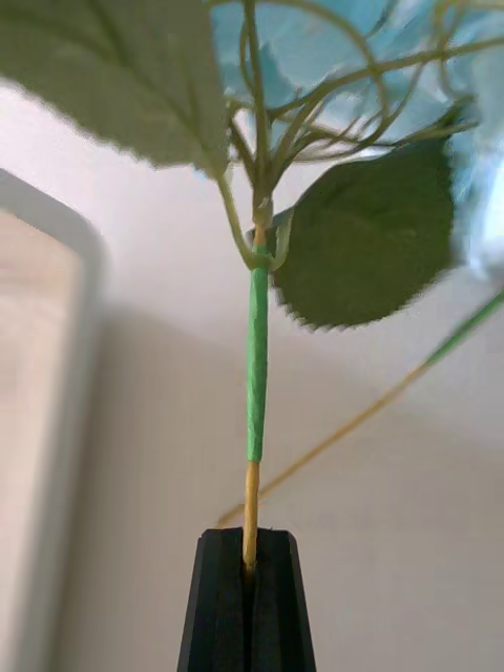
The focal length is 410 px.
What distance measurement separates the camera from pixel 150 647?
21.2 cm

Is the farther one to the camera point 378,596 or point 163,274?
point 163,274

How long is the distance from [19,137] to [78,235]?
130mm

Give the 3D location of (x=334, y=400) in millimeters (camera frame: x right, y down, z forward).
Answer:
(45, 35, 222)

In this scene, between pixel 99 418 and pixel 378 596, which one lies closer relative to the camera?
pixel 378 596

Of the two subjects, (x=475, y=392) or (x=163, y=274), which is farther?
(x=163, y=274)

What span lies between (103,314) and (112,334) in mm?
14

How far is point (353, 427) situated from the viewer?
0.218 meters

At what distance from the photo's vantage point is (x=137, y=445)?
0.231m

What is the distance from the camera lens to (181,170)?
258 millimetres

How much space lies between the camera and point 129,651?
0.213 m

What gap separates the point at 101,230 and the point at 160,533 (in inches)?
7.22

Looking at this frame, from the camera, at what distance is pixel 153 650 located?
0.695 ft

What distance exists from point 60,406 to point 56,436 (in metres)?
0.014

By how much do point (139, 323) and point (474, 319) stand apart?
0.187 meters

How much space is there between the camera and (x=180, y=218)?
9.94 inches

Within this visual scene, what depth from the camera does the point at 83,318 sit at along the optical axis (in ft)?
0.702

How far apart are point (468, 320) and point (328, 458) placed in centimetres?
10.5

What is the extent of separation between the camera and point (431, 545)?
0.203m

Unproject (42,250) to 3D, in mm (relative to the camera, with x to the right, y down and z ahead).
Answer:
(-107, -44, 212)

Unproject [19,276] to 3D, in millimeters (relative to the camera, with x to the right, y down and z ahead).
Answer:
(-134, -35, 239)
